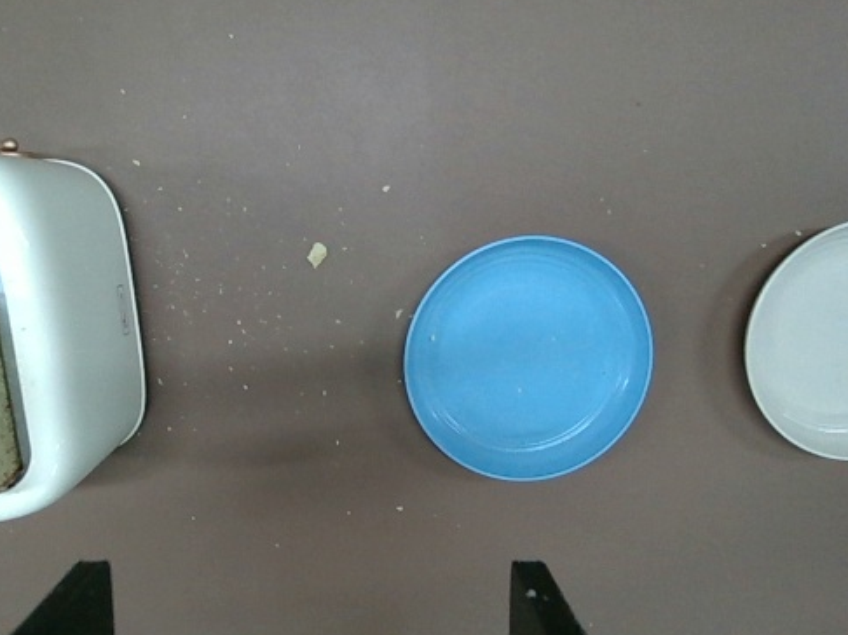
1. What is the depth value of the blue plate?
It's 55.1 cm away.
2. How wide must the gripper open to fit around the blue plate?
About 19.8 cm, judging by the image.
